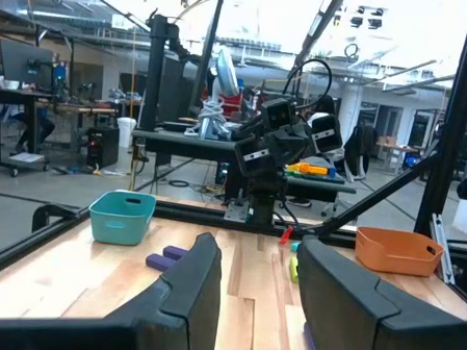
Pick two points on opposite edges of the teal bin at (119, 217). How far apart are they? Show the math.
Physical size ≈ 10.4 cm
Opposite edges: (91, 217), (151, 217)
Size in pixels = 151 - 91 = 60 px
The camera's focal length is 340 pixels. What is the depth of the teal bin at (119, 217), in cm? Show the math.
Distance = focal length * physical size / size in pixels = 340 * 10.4 / 60 = 58.9 cm
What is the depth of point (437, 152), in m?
0.706
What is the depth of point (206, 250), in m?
0.092
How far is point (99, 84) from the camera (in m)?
4.724
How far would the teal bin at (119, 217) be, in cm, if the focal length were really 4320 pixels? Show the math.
Distance = focal length * physical size / size in pixels = 4320 * 10.4 / 60 = 748.8 cm
